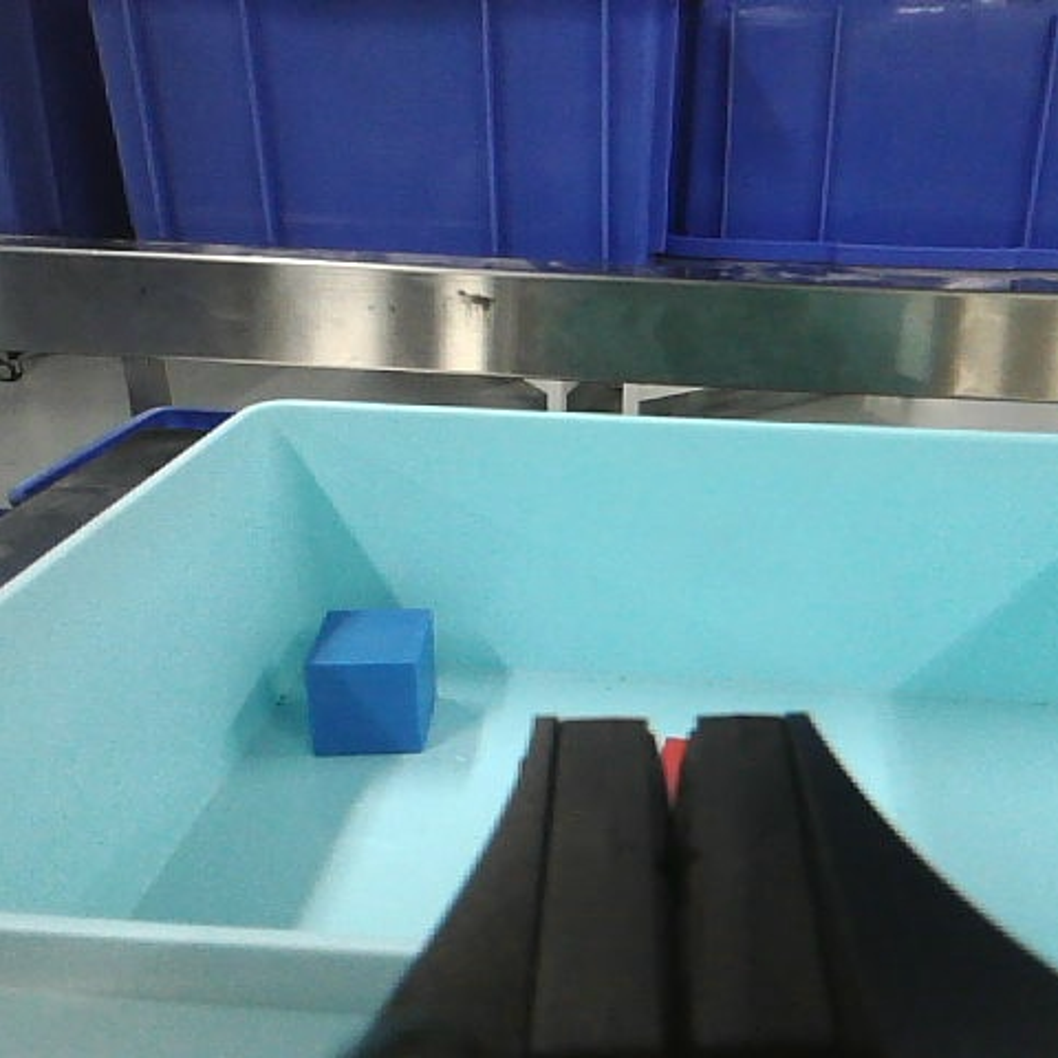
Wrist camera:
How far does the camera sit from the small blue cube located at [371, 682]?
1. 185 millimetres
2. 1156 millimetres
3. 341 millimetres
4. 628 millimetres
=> 3
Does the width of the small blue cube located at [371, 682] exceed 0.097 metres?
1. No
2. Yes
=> 1
